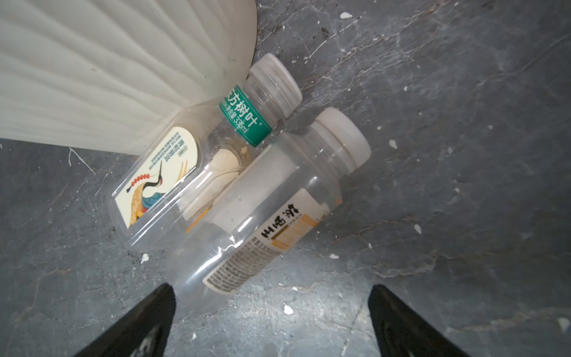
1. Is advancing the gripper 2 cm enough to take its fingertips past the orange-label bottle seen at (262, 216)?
no
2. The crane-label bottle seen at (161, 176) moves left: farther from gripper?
yes
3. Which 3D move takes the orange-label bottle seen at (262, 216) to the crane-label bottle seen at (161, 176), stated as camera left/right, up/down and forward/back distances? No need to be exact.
7 cm to the left, 2 cm up, 2 cm forward
